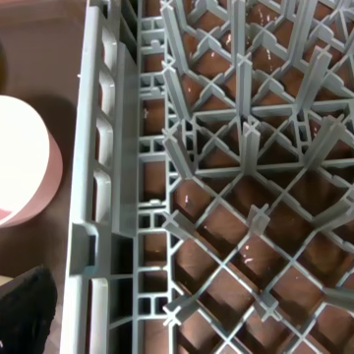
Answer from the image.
The spot at (350, 324) sits two hundred twenty-nine millimetres from the camera.
From the camera's viewpoint, the farther of the spot at (40, 313) and the spot at (225, 306) is the spot at (225, 306).
The z-distance from the camera to the spot at (63, 168) is three hundred fourteen millimetres.
Checking the spot at (312, 153) against the spot at (207, 219), the one with less depth is the spot at (312, 153).
As the crow flies, the spot at (312, 153) to the spot at (40, 313) is two hundred ten millimetres.
The distance between the lens and the spot at (281, 201) is two hundred sixty-two millimetres.
